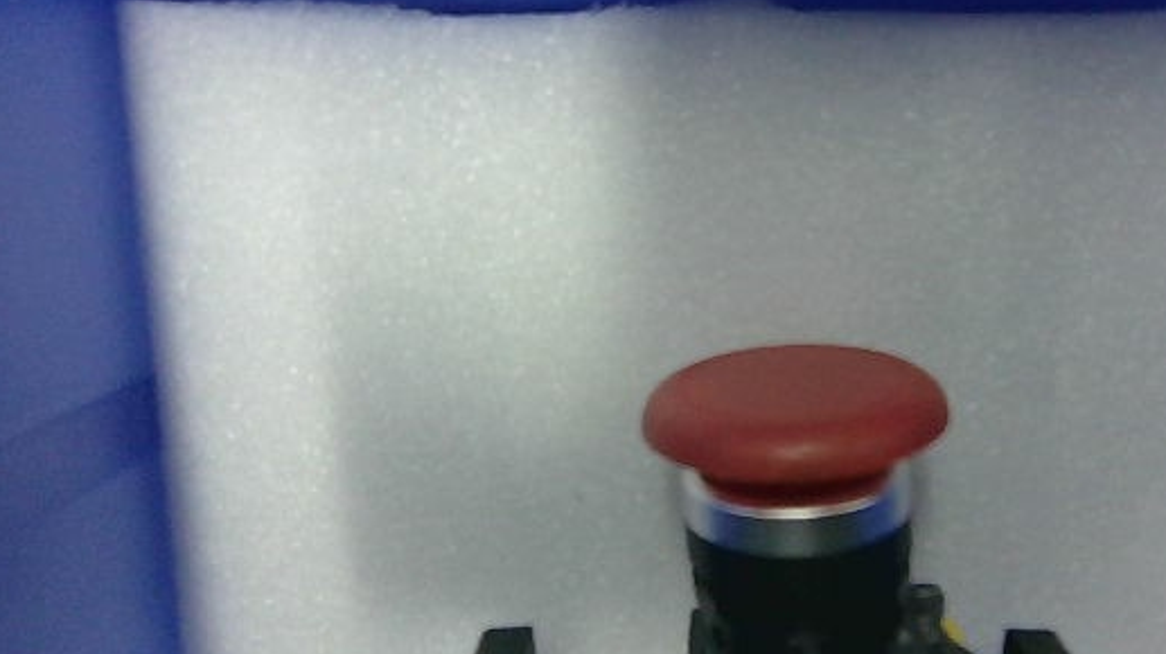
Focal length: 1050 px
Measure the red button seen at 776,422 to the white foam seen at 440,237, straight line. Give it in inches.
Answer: ~2.3 in
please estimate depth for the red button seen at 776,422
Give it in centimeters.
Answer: The red button seen at 776,422 sits about 12.1 cm away.
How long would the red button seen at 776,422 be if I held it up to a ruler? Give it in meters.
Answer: close to 0.037 m
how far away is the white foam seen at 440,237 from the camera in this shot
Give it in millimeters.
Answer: Around 149 mm.
